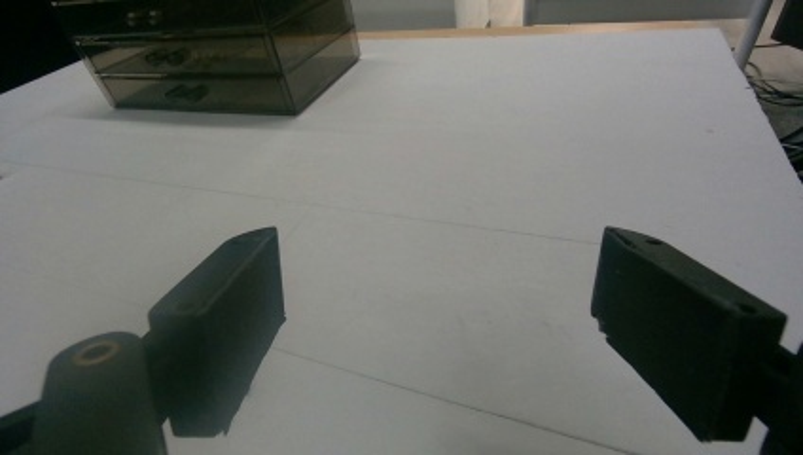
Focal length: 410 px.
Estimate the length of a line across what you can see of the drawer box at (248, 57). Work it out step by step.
Physical size ≈ 26.6 cm
Opposite edges: (82, 57), (358, 57)
Size in the image = 358 - 82 = 276 px
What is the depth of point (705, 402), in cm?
6.9
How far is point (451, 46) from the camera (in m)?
0.43
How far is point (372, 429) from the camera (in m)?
0.14
